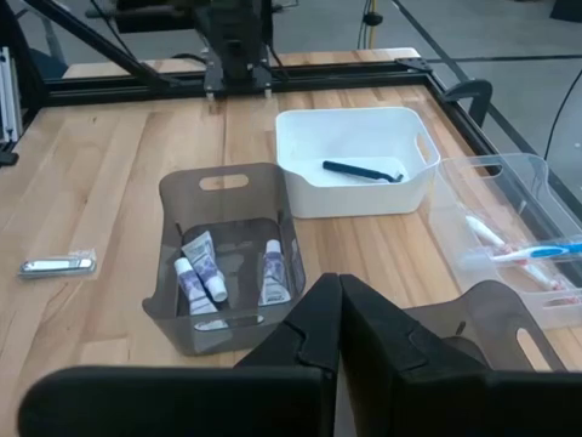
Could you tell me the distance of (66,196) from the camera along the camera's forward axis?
55.5cm

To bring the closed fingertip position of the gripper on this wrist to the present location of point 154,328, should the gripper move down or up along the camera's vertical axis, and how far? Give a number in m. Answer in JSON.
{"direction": "down", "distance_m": 0.094}

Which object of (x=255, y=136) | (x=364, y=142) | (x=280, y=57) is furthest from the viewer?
(x=280, y=57)

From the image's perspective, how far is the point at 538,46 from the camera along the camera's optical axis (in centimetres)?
313.7

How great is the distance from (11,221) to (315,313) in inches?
22.65

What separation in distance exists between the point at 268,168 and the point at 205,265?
0.430 feet

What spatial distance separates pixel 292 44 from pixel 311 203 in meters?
2.92

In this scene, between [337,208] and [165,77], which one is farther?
[165,77]

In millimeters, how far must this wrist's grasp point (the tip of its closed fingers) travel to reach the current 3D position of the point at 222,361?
304

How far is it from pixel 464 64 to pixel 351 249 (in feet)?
9.75

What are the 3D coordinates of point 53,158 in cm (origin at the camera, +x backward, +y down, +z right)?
(-61.8, -9.3, -36.6)

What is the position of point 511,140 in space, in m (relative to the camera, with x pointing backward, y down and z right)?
(-2.188, -0.449, 1.264)

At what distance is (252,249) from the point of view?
47.4cm

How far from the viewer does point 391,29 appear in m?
3.39

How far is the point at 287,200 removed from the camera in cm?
45.2

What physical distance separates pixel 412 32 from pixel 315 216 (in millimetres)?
3444

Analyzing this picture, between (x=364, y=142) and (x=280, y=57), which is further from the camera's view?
(x=280, y=57)

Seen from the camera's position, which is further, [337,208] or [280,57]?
[280,57]

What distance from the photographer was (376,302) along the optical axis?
0.08 metres

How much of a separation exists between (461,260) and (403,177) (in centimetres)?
16.0

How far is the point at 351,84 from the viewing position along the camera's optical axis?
0.76 meters

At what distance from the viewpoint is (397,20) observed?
3.58 meters

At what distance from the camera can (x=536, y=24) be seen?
3.49 meters

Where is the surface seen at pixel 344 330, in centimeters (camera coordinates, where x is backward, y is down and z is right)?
(-8.7, 2.5, 1.2)

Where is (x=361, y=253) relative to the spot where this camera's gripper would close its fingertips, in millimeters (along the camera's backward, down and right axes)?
(-361, 23, 71)

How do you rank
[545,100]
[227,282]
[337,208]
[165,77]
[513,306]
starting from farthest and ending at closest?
[545,100] > [165,77] > [337,208] > [227,282] > [513,306]

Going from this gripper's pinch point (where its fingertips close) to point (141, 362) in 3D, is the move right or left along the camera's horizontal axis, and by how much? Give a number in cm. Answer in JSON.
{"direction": "left", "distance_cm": 15.9}
